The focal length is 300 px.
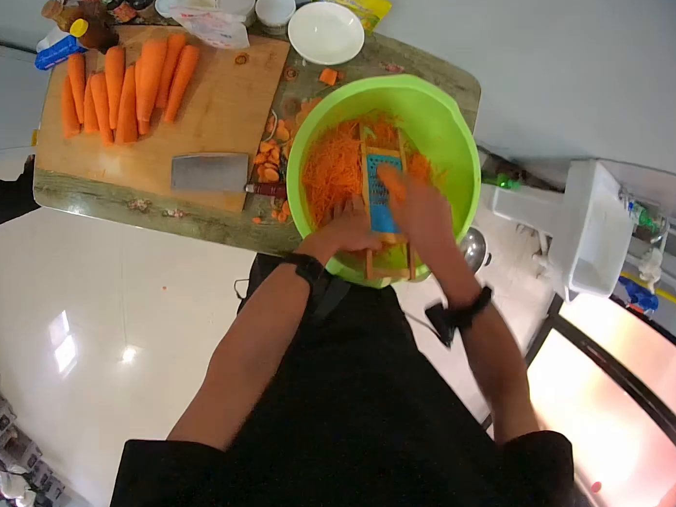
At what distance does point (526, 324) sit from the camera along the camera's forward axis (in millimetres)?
2147

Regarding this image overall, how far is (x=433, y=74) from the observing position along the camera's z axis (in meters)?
0.632

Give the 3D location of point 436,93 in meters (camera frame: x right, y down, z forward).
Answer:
(0.192, -0.297, 0.481)

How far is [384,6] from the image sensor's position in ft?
1.396

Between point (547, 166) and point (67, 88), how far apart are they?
6.290 feet

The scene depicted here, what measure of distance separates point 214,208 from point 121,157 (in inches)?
10.96

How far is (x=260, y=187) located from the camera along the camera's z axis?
63.0cm

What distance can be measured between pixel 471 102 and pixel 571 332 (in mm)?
2037

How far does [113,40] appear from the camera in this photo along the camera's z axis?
41.3 cm

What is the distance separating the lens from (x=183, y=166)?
58.5 centimetres

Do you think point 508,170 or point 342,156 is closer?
point 342,156

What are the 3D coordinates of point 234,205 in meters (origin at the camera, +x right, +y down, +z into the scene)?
(-0.231, -0.109, 0.640)

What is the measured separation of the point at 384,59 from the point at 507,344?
0.660 m

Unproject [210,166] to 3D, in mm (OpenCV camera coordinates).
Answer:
(-277, -191, 593)

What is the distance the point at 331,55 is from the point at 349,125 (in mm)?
173

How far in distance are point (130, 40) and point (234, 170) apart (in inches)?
18.04

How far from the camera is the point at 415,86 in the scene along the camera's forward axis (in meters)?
0.471

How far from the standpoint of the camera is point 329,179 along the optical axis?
0.584 metres

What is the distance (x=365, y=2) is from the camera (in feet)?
1.415
